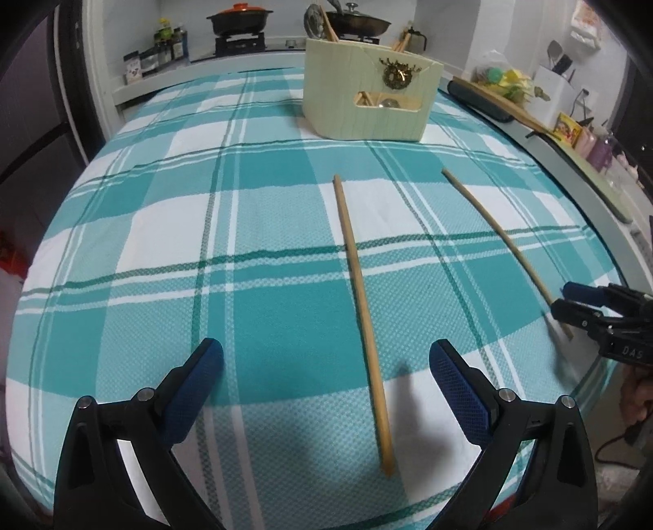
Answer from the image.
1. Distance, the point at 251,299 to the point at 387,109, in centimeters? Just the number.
26.7
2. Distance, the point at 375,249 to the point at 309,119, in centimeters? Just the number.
23.0
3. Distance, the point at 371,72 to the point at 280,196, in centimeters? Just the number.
17.6
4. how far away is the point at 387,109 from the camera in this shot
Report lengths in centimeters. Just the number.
25.5
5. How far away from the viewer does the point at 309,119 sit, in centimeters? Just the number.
29.8
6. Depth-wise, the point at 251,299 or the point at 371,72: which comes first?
point at 251,299
